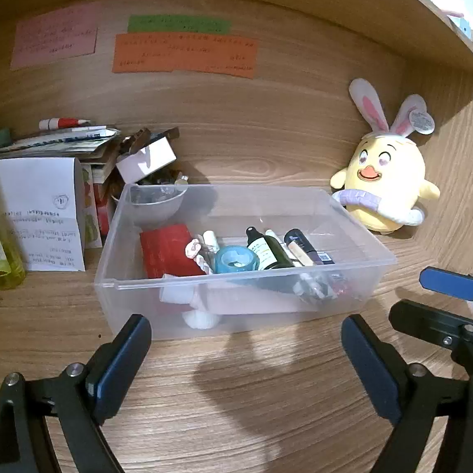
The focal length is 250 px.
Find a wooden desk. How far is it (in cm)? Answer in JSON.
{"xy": [246, 414], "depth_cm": 15.8}
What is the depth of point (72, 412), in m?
0.047
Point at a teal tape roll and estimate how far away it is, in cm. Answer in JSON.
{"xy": [236, 260], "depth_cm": 24.5}
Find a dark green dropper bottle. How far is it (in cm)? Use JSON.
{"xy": [269, 249], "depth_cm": 25.1}
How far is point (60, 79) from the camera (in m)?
0.224
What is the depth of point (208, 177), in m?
0.399
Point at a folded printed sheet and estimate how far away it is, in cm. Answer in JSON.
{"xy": [40, 220], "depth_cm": 20.3}
